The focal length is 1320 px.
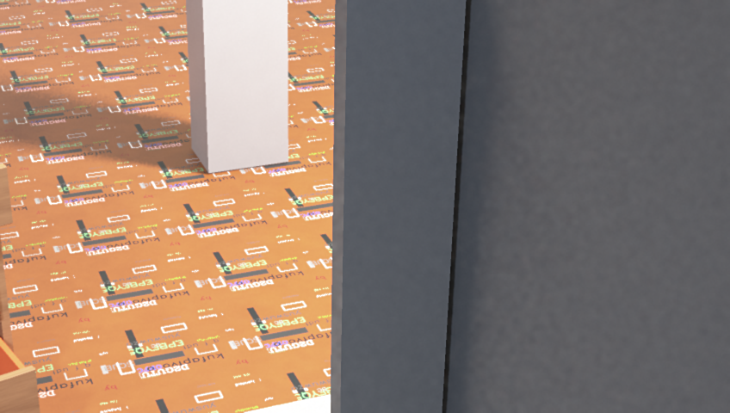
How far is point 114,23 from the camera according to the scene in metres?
3.616

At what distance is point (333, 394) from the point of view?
0.363 m

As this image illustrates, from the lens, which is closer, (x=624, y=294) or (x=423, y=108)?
(x=624, y=294)

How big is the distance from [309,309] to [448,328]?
198.3 cm

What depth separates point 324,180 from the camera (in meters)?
2.760

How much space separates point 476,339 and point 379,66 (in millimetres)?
62

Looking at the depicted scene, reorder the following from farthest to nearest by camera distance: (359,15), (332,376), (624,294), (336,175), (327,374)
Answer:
(327,374)
(332,376)
(336,175)
(359,15)
(624,294)

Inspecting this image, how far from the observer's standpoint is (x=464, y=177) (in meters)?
0.293

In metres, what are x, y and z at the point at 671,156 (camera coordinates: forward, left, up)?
(0.138, -0.032, 0.005)

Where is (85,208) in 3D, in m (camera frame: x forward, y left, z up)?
(2.620, 0.554, -0.004)

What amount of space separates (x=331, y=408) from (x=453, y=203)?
101mm

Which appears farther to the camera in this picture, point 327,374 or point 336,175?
point 327,374

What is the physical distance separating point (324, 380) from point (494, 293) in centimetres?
186.9

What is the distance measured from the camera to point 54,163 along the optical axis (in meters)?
2.806

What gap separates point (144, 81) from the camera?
3238mm

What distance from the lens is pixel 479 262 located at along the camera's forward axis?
0.893ft

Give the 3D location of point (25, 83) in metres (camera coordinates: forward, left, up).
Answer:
(3.206, 0.824, 0.298)

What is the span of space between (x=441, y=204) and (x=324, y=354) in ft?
6.199

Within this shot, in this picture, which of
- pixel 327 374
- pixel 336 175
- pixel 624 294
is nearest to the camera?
pixel 624 294

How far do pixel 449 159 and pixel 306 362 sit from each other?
1875 millimetres

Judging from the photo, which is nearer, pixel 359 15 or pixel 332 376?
pixel 359 15

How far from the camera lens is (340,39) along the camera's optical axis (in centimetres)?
30.6

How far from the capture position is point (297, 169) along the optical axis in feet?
9.207
